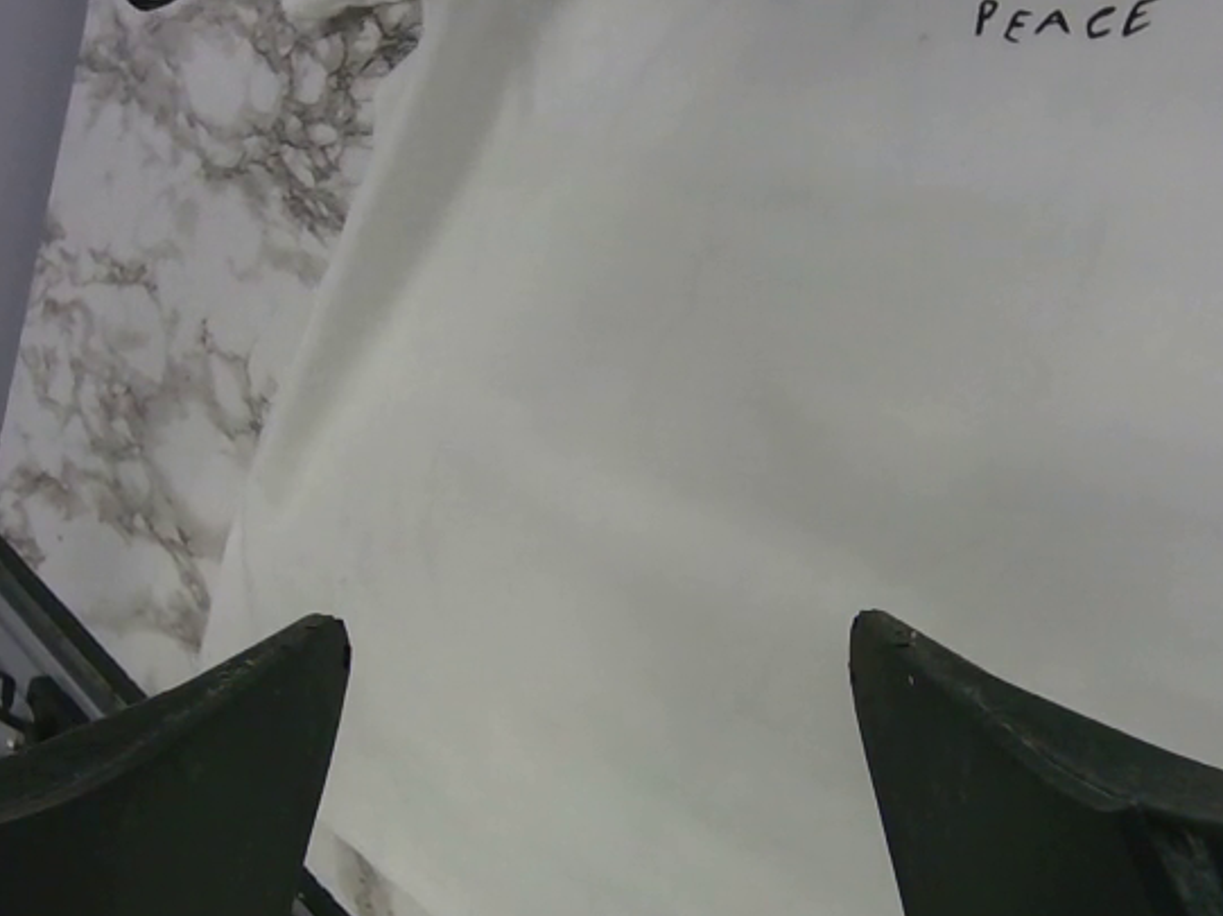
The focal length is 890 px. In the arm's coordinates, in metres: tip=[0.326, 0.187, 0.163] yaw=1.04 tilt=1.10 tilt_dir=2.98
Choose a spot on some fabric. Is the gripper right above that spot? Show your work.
Fabric: pixel (767, 306)
Spot straight below the gripper: (887, 621)
Error right in the image ≈ -0.035 m
Error up in the image ≈ 0.105 m
Image right, in the arm's axes = (cos(yaw), sin(yaw)) = (cos(1.04), sin(1.04)) = (0.506, 0.862)
Image up, in the arm's axes = (-sin(yaw), cos(yaw)) = (-0.862, 0.506)
Move = error right × image right + error up × image up = -0.035 × (0.506, 0.862) + 0.105 × (-0.862, 0.506) = (-0.108, 0.023) m
New position = tip + move = (0.326, 0.187) + (-0.108, 0.023) = (0.218, 0.210) m
Distance to move = √((-0.108)² + 0.023²) = 0.110 m
Lined up (within 0.02 m)? 0.110 ≥ 0.02, so no
